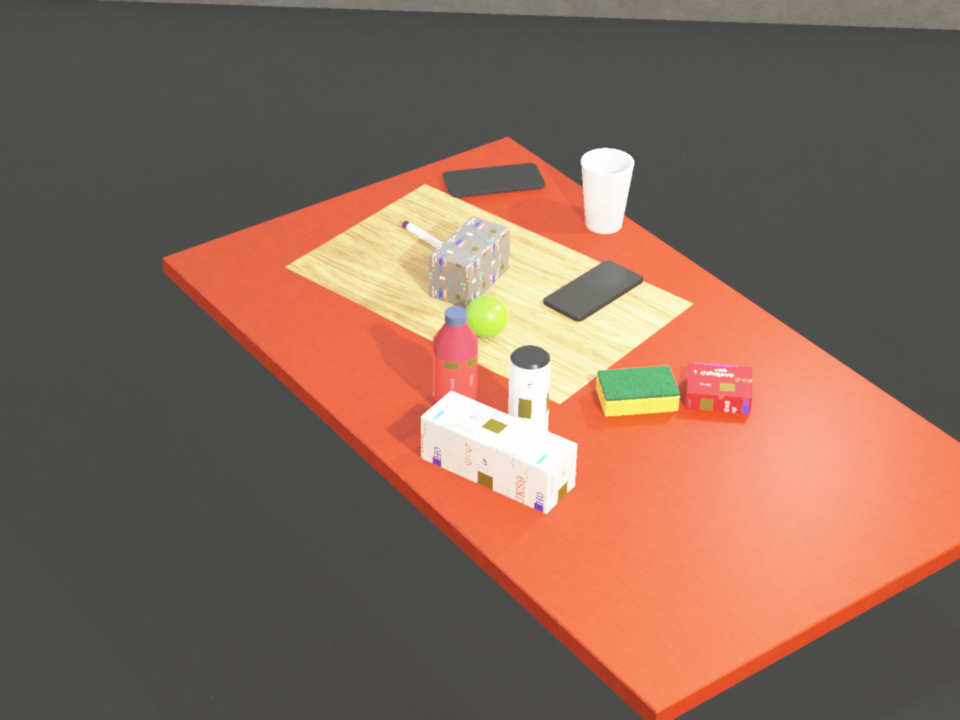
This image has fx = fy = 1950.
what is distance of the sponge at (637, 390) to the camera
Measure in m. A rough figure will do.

Roughly 2.7 m from the viewpoint.

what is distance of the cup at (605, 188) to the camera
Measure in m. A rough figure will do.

Roughly 3.0 m from the viewpoint.

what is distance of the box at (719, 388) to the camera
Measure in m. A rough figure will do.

Roughly 2.7 m from the viewpoint.

